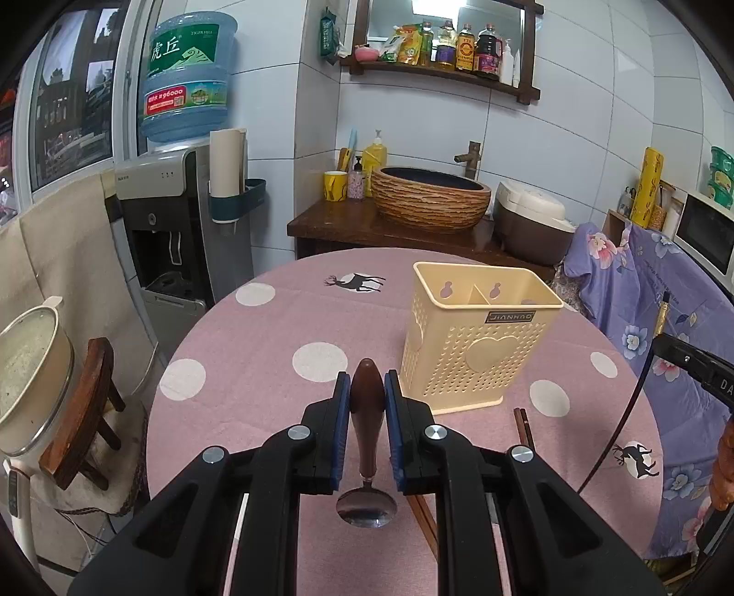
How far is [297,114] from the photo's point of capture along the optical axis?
0.63 meters

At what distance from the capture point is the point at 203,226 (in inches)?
23.74

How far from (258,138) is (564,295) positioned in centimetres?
102.1

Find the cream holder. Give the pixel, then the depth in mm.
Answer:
(476, 339), 226 mm

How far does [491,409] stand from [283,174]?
0.77 meters

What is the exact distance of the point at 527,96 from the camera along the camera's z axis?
70.3 centimetres

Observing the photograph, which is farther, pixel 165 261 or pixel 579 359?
pixel 165 261

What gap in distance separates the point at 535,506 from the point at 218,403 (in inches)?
12.53

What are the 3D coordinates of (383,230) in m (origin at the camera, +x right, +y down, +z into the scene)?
(0.044, -0.210, 0.748)

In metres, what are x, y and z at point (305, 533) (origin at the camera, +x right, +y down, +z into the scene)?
(-0.053, 0.192, 0.177)

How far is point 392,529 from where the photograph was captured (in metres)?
0.19

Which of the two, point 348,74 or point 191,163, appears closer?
point 191,163

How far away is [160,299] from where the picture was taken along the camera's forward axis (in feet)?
2.29

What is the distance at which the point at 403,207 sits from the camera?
72.5 cm

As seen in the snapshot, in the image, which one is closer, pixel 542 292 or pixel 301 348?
pixel 542 292

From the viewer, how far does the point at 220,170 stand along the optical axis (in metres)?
0.52

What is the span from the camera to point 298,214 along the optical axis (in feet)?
2.69

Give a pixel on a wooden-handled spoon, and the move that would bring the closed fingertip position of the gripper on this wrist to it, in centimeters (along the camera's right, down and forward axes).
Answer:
(367,413), offset (0.0, 1.0, -1.8)

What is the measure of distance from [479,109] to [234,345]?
1.12 metres

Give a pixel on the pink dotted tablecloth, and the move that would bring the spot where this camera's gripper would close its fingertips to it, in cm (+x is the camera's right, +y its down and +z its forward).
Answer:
[257, 366], offset (-13.8, 4.0, 19.7)
